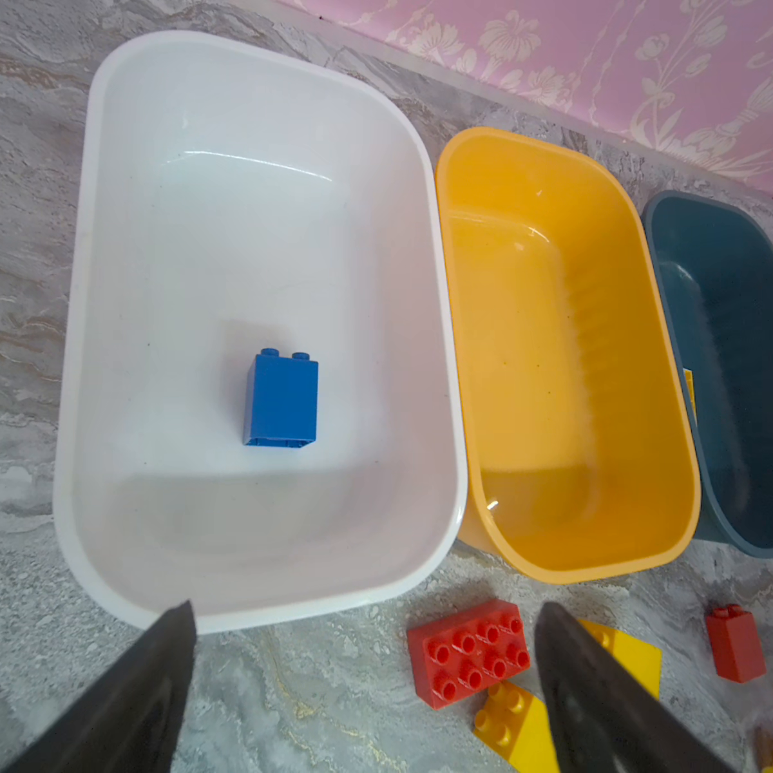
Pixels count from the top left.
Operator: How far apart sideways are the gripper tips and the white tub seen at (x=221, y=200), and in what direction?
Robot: Left: 8.2 cm.
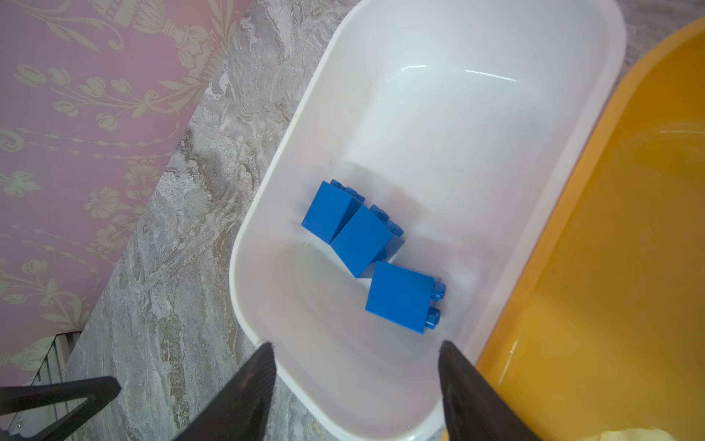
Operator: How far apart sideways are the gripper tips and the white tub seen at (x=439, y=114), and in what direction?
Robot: Right: 7.0 cm.
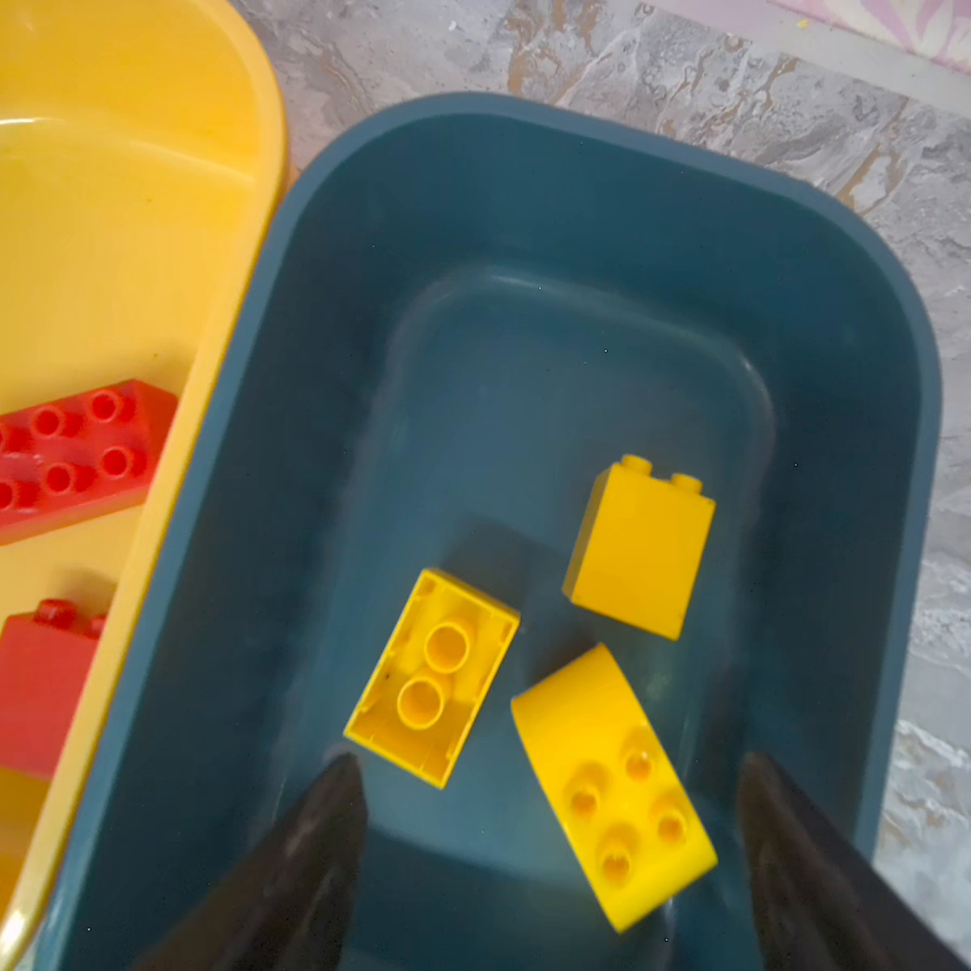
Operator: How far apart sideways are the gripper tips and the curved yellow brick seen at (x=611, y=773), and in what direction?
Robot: Right: 1.8 cm.
